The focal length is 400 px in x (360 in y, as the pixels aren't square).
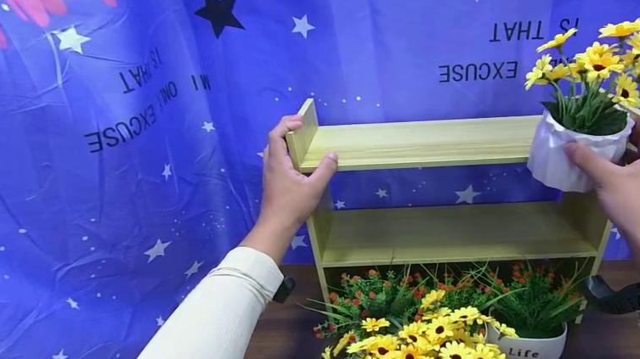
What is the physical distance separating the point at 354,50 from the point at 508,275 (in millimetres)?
424

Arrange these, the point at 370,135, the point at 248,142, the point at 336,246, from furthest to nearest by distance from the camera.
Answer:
the point at 248,142 → the point at 336,246 → the point at 370,135

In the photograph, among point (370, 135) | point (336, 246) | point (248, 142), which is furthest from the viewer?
point (248, 142)

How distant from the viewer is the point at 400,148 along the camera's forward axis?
50.4 centimetres

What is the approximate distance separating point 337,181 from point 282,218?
244 millimetres

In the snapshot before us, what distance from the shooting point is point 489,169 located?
639 mm

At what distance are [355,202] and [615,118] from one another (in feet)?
1.482

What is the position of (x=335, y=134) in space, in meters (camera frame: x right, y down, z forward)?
(0.023, -0.073, 0.580)

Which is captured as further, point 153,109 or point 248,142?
point 248,142

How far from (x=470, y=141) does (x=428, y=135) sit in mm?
59

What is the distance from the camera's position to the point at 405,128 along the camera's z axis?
1.782ft

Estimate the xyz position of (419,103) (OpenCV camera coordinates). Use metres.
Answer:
(0.152, -0.130, 0.598)

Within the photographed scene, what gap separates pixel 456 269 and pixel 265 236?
0.303m

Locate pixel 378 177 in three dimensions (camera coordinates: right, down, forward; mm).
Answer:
(100, -5, 680)

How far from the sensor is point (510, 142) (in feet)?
1.482

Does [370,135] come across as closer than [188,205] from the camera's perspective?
Yes

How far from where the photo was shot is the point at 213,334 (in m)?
0.326

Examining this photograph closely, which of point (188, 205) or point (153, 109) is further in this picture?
point (188, 205)

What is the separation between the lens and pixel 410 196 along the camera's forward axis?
692 millimetres

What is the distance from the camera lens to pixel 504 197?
65.9 centimetres

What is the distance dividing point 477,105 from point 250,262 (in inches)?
16.49

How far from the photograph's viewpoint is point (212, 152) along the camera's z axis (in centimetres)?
74.3

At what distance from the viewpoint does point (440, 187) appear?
0.669m
